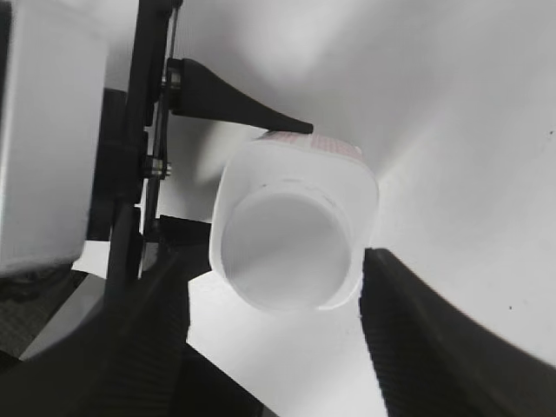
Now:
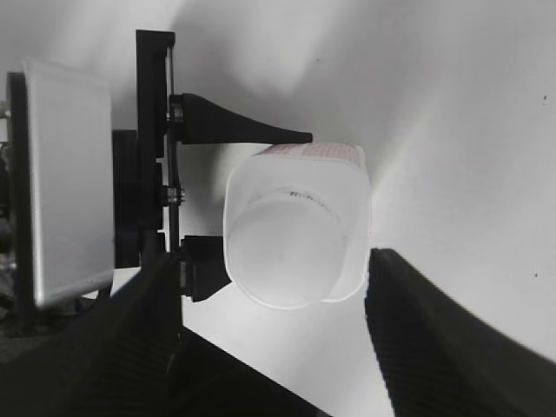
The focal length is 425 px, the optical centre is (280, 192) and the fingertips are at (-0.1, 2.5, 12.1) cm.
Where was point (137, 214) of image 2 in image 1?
[116, 183]
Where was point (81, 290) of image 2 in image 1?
[42, 264]
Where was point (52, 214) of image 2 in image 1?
[21, 169]
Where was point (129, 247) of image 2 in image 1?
[102, 220]
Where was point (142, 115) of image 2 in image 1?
[134, 76]
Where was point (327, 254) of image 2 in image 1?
[330, 260]
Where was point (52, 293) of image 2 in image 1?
[8, 263]
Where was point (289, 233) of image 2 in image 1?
[290, 233]
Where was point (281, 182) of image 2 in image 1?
[286, 174]
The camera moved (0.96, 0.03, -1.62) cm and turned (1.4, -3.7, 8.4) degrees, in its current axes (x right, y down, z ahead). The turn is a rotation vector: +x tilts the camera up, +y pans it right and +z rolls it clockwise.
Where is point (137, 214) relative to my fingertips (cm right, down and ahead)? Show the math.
Match in image 1: (116, 183)
Lens distortion: small
Corrected for the turn = (116, 183) rotated by (-1.4, 3.7, -8.4) degrees = (148, 215)
Disparity in x = 148 − 137 = 11 px
Pixels from centre = 148 − 280 = -132 px
Depth = (focal length × move right − pixels from centre × move ahead) / disparity = (425 × 0.96 − (-132) × (-1.62)) / 11 = (408 − 213.84) / 11 = 194.16 / 11 = 17.7 cm
Right of the camera = (x − centre x) × depth / focal length = (137 − 280) × 17.7 / 425 = -6.0 cm
Down from the camera = (y − centre y) × depth / focal length = (214 − 192) × 17.7 / 425 = 0.9 cm
Offset = (right, down, depth) − fingertips = (-6.0, 0.9, 17.7) − (-0.1, 2.5, 12.1) = (-5.9, -1.6, 5.6) cm
Between the fingers? no
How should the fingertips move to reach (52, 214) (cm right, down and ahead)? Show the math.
Match in image 1: (21, 169)
Lens distortion: small
Corrected for the turn = (21, 169) rotated by (-1.4, 3.7, -8.4) degrees = (57, 215)
Disparity in x = 57 − 52 = 5 px, too small to triangulate
Depth ≈ 12.5 cm
Right of the camera = (x − centre x) × depth / focal length = (52 − 280) × 12.5 / 425 = -6.7 cm
Down from the camera = (y − centre y) × depth / focal length = (214 − 192) × 12.5 / 425 = 0.6 cm
Offset = (right, down, depth) − fingertips = (-6.7, 0.6, 12.5) − (-0.1, 2.5, 12.1) = (-6.6, -1.9, 0.4) cm
Between the fingers? no
